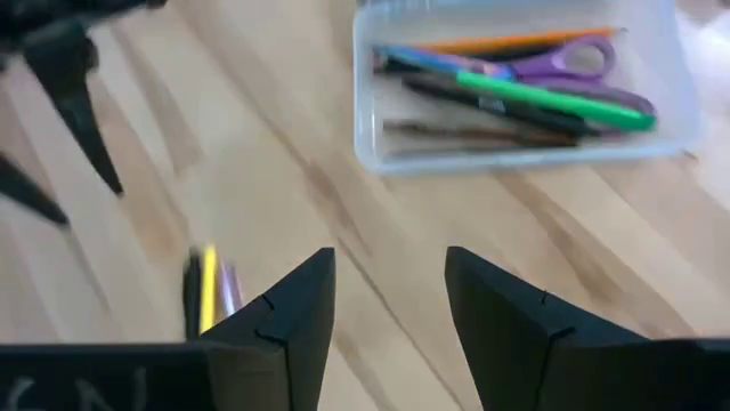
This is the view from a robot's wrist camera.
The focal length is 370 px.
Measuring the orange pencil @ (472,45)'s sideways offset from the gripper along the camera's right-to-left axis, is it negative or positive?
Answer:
Negative.
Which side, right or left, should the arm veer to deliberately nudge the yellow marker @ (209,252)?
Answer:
Left.
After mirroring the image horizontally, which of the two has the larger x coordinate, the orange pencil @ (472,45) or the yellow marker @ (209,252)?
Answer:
The yellow marker.
